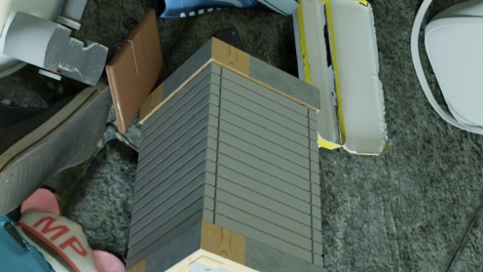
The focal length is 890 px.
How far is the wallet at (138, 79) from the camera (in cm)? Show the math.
Opposite edges: (153, 9), (124, 133)
True span ~ 13.8 cm
Span in pixels = sqrt((153 - 124)**2 + (133 - 9)**2) = 127 px
Distance from the camera = focal length * true span / span in pixels = 890 * 13.8 / 127 = 96.7 cm
